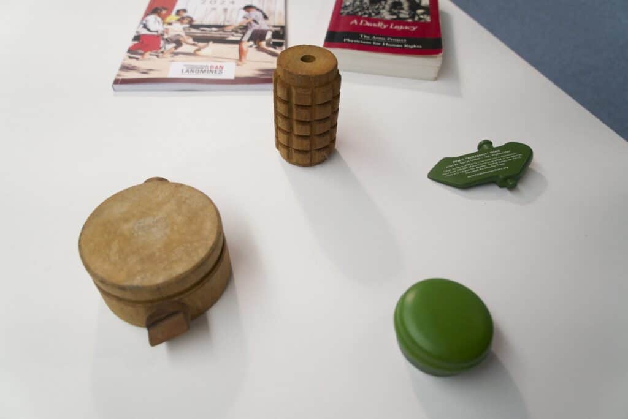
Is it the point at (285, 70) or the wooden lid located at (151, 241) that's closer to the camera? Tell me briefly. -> The wooden lid located at (151, 241) is nearer.
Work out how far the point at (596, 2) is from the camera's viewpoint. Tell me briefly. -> Estimated at 76.0 centimetres.
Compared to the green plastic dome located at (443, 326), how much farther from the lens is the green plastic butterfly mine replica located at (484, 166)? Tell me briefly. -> Roughly 14.7 centimetres farther from the camera.
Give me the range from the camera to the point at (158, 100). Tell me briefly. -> 68.1 centimetres.
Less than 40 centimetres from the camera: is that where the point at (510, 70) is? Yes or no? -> no
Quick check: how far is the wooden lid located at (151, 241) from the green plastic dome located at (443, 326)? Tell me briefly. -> ~24.0 centimetres
